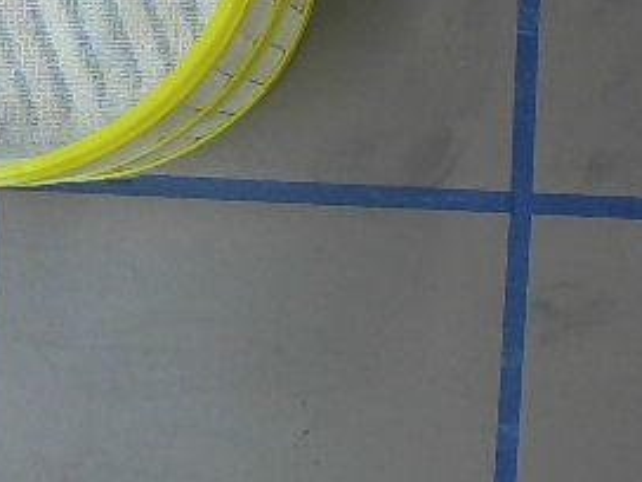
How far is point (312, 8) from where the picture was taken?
Roughly 489 mm
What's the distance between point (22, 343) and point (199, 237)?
Roughly 94 mm
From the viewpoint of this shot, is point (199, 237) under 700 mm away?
Yes
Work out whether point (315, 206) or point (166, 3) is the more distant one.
Point (315, 206)
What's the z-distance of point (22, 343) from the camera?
Roughly 519 mm
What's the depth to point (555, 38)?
Roughly 477 mm
